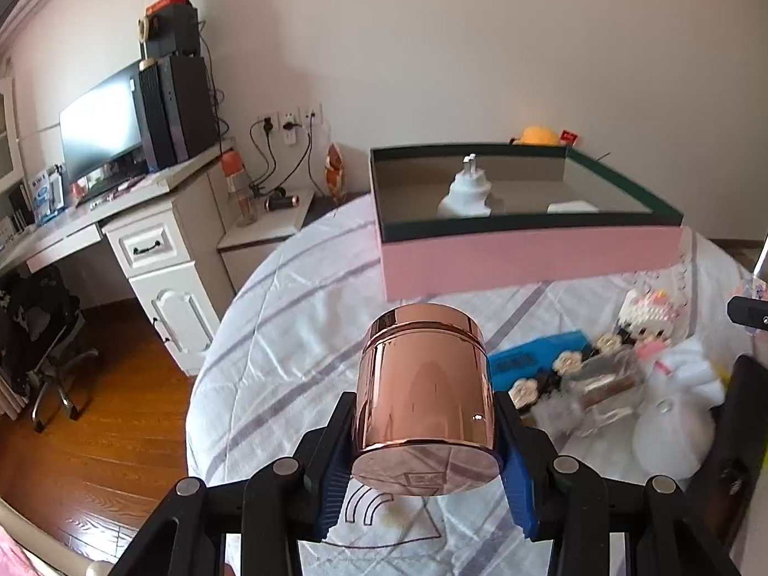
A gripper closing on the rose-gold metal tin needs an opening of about 39 millimetres.
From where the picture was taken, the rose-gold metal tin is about 85 millimetres away.
